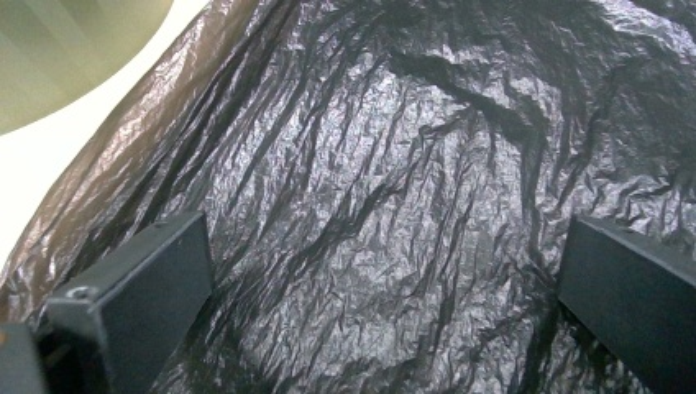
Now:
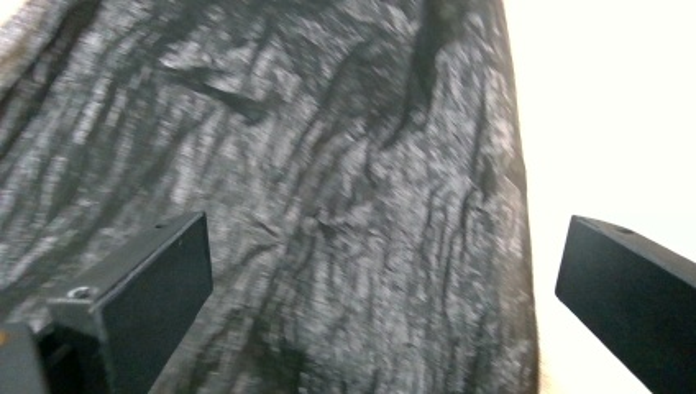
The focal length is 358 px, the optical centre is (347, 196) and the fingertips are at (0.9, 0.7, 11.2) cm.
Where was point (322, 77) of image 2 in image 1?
[584, 94]
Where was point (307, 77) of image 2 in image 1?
[568, 93]
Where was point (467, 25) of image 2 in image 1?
out of view
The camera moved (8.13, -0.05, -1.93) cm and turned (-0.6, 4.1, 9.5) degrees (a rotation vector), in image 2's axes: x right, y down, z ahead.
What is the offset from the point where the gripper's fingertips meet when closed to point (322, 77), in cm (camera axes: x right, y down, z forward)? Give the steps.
In image 1: (584, 94)
Lens distortion: small
Corrected for the turn = (584, 94) rotated by (0.6, -4.1, -9.5) degrees = (530, 60)
Disparity in x = 530 − 322 = 208 px
Pixels from centre = 530 − 347 = 183 px
Depth = (focal length × move right − pixels from centre × move ahead) ÷ disparity = (358 × 8.13 − 183 × (-1.93)) ÷ 208 = (2910.54 − (-353.19)) ÷ 208 = 3263.73 ÷ 208 = 15.7 cm
Right of the camera = (x − centre x) × depth ÷ focal length = (322 − 347) × 15.7 ÷ 358 = -1.1 cm
Down from the camera = (y − centre y) × depth ÷ focal length = (77 − 196) × 15.7 ÷ 358 = -5.2 cm
Offset = (right, down, depth) − fingertips = (-1.1, -5.2, 15.7) − (0.9, 0.7, 11.2) = (-2.0, -5.9, 4.5) cm
Would the fingertips close on that exact spot? no
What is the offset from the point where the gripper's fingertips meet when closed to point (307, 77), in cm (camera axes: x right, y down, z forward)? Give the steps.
In image 1: (568, 93)
Lens distortion: small
Corrected for the turn = (568, 93) rotated by (0.6, -4.1, -9.5) degrees = (516, 61)
Disparity in x = 516 − 307 = 209 px
Pixels from centre = 516 − 347 = 169 px
Depth = (focal length × move right − pixels from centre × move ahead) ÷ disparity = (358 × 8.13 − 169 × (-1.93)) ÷ 209 = (2910.54 − (-326.17)) ÷ 209 = 3236.71 ÷ 209 = 15.5 cm
Right of the camera = (x − centre x) × depth ÷ focal length = (307 − 347) × 15.5 ÷ 358 = -1.7 cm
Down from the camera = (y − centre y) × depth ÷ focal length = (77 − 196) × 15.5 ÷ 358 = -5.2 cm
Offset = (right, down, depth) − fingertips = (-1.7, -5.2, 15.5) − (0.9, 0.7, 11.2) = (-2.6, -5.9, 4.3) cm
Would the fingertips close on that exact spot? no
